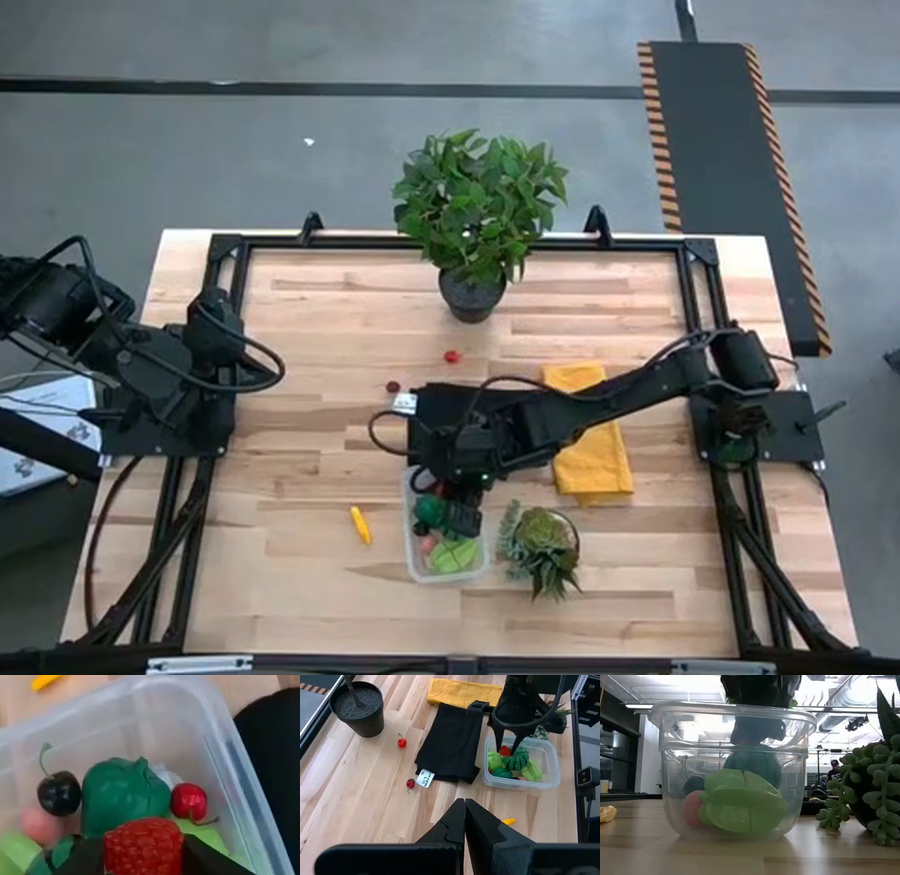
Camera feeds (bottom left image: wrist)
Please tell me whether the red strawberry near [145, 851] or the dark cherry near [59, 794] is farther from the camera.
My answer is the dark cherry.
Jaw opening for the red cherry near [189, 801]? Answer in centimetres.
The red cherry near [189, 801]: about 1.7 centimetres.
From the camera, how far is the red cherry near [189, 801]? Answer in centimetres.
The red cherry near [189, 801] sits about 15.4 centimetres away.
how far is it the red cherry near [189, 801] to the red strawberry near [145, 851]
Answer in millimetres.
~64 millimetres
